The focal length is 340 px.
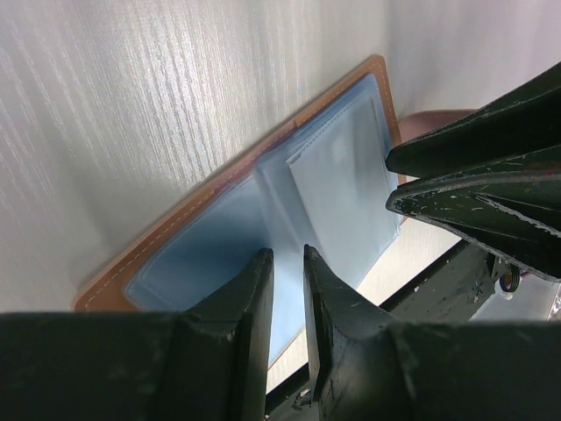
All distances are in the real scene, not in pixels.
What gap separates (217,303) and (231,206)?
4.8 centimetres

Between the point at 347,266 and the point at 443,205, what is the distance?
0.192 feet

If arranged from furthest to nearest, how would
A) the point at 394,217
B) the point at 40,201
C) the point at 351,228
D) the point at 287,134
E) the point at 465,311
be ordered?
the point at 465,311 → the point at 394,217 → the point at 351,228 → the point at 287,134 → the point at 40,201

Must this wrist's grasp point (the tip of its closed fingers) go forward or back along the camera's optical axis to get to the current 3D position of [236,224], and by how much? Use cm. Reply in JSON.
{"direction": "back", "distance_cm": 1.9}

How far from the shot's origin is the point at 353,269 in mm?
186

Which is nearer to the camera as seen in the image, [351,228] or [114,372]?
[114,372]

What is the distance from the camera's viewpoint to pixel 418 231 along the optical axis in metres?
0.242

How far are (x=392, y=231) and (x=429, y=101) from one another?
0.078 m

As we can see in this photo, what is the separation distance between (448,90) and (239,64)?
5.76 inches

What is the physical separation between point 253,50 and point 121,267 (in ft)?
0.280

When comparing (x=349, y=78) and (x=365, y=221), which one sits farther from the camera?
(x=365, y=221)

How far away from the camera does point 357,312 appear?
0.078 metres

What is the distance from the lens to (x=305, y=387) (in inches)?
8.37

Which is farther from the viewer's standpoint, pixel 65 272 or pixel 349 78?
pixel 349 78

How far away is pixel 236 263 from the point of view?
135mm

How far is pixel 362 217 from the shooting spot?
0.177 m

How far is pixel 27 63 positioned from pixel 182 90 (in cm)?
4.0

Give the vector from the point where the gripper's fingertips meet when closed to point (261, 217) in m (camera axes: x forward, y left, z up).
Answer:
(-0.013, 0.010, 0.016)

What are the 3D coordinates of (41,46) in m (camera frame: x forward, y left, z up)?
(0.083, 0.060, 0.040)

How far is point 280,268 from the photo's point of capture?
152 millimetres

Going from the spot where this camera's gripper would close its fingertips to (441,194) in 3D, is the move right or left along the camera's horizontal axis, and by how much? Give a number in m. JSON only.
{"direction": "right", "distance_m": 0.065}

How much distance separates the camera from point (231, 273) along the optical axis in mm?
135

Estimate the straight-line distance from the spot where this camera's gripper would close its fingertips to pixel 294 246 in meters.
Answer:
0.006

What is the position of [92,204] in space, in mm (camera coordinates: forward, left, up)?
(102, 58, 2)

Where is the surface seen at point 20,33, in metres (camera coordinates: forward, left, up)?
(0.080, 0.062, 0.042)

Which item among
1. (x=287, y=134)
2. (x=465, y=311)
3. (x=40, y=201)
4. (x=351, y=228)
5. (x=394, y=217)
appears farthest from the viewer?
(x=465, y=311)

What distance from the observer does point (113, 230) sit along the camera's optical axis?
108 mm
